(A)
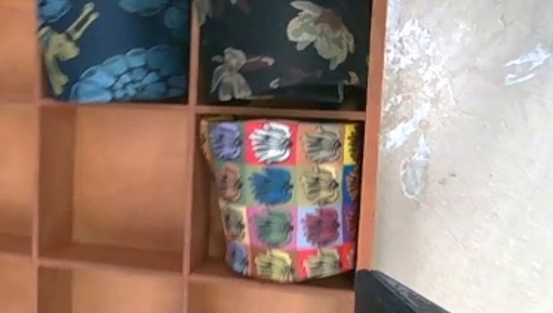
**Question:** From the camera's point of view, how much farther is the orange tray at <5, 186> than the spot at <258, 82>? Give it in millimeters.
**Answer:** Relative to the spot at <258, 82>, the orange tray at <5, 186> is further back by 106mm.

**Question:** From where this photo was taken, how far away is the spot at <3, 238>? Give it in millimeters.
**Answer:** The photo places the spot at <3, 238> at a depth of 364mm.

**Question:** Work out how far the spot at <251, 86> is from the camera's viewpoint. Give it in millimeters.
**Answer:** The spot at <251, 86> sits 270mm from the camera.

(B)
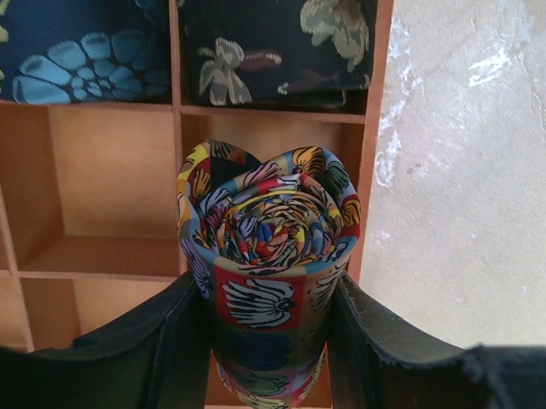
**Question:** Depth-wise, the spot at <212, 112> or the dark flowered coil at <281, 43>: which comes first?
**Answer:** In the comparison between the spot at <212, 112> and the dark flowered coil at <281, 43>, the closer to the camera is the dark flowered coil at <281, 43>.

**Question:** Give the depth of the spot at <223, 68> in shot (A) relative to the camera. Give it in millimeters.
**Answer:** From the lens, the spot at <223, 68> in shot (A) is about 281mm away.

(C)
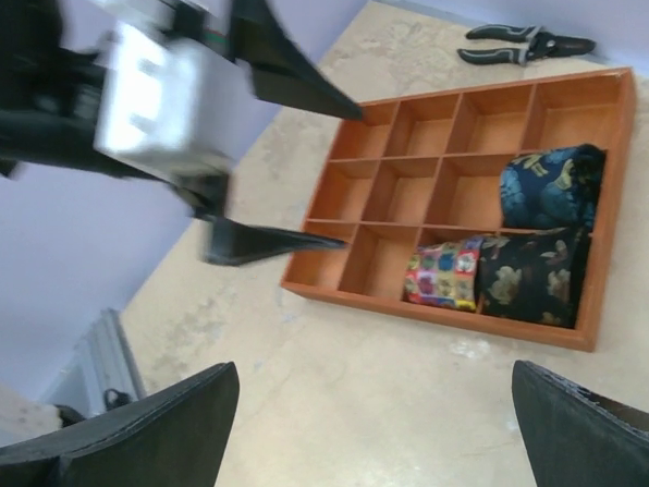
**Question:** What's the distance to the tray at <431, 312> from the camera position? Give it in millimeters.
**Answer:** The camera is separated from the tray at <431, 312> by 435mm.

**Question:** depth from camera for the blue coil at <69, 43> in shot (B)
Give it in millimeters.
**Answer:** The range from the camera to the blue coil at <69, 43> in shot (B) is 129mm.

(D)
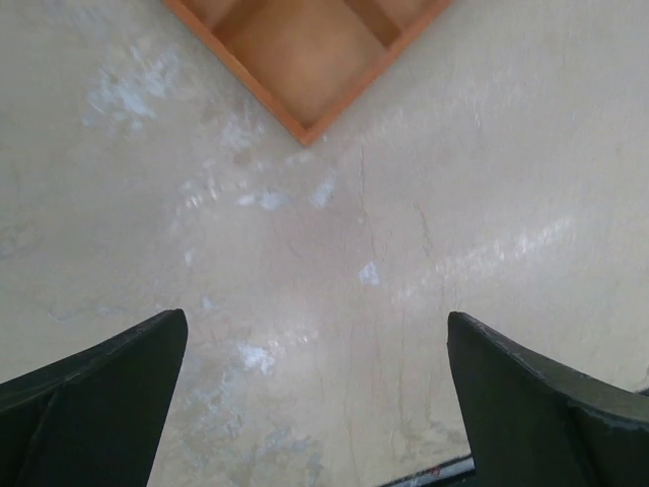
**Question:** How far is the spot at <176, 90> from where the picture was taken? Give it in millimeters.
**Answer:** From the lens, the spot at <176, 90> is about 303mm away.

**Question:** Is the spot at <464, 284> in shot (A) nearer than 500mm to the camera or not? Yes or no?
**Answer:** yes

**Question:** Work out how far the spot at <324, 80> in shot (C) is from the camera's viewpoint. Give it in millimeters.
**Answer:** The spot at <324, 80> in shot (C) is at a depth of 300mm.

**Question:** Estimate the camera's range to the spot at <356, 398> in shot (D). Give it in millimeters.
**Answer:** Seen from the camera, the spot at <356, 398> in shot (D) lies at a depth of 352mm.

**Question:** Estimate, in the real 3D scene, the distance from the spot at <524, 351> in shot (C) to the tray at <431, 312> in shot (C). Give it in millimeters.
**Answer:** Measured point to point, the spot at <524, 351> in shot (C) and the tray at <431, 312> in shot (C) are 91mm apart.

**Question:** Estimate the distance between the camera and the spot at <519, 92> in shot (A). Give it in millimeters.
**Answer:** The z-distance from the camera to the spot at <519, 92> in shot (A) is 340mm.

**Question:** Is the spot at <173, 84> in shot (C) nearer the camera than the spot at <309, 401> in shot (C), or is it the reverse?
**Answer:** Checking the spot at <173, 84> in shot (C) against the spot at <309, 401> in shot (C), the one with less depth is the spot at <173, 84> in shot (C).

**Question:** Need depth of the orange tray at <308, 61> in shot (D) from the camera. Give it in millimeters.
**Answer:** The orange tray at <308, 61> in shot (D) is at a depth of 300mm.

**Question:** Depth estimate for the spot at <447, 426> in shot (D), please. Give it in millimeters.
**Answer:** The range from the camera to the spot at <447, 426> in shot (D) is 361mm.

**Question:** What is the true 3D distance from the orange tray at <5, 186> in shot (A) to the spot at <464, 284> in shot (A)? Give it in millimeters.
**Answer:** The direct distance between the orange tray at <5, 186> in shot (A) and the spot at <464, 284> in shot (A) works out to 270mm.

